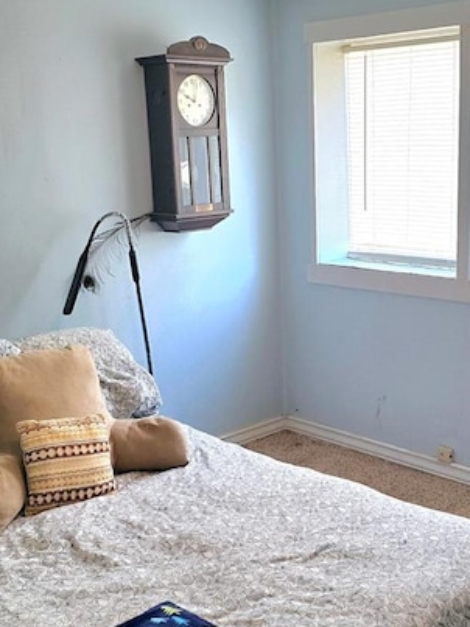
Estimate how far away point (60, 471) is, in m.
2.684
